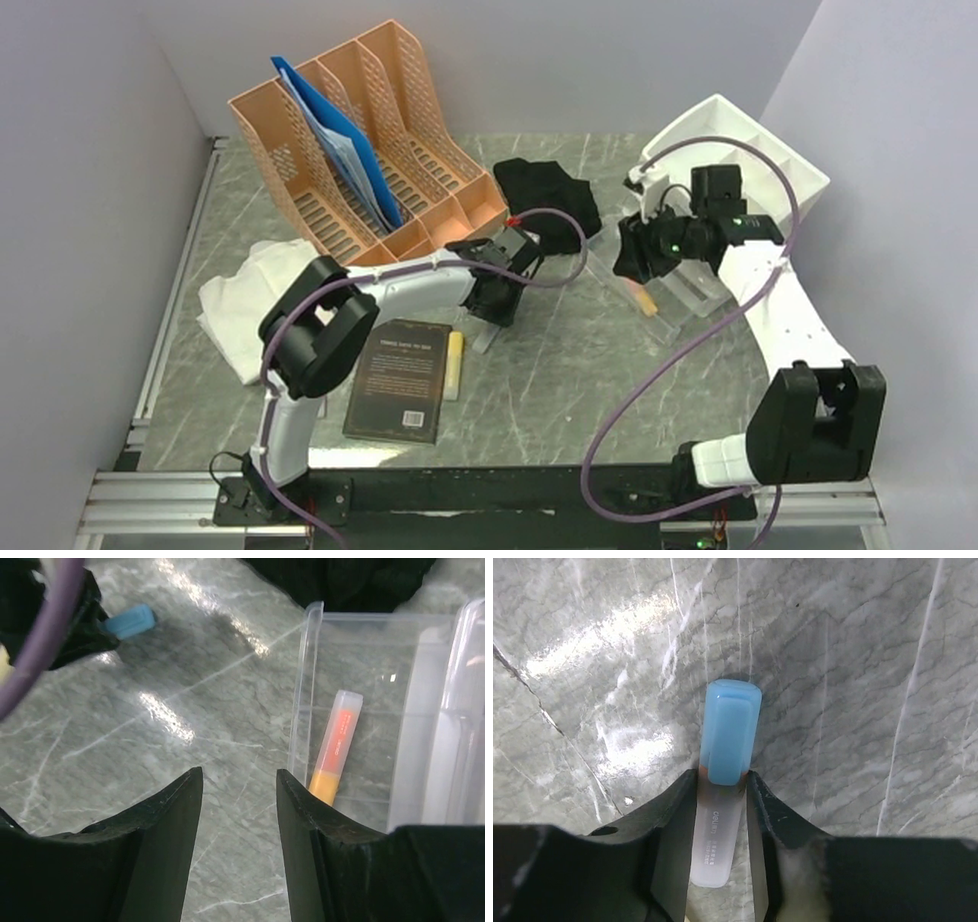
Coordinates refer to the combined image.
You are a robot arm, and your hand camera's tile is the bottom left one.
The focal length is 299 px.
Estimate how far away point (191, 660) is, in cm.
29.9
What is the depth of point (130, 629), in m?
0.290
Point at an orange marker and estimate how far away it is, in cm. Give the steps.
Pixel: (338, 743)
Opposite edges: (322, 742), (347, 750)
Size in the image = √((347 − 322)² + (750 − 742)²) = 26 px
Physical size ≈ 2.3 cm
Distance = focal length × physical size ÷ size in the image = 299 × 2.3 ÷ 26 = 26.4 cm
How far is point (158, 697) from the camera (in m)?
0.308
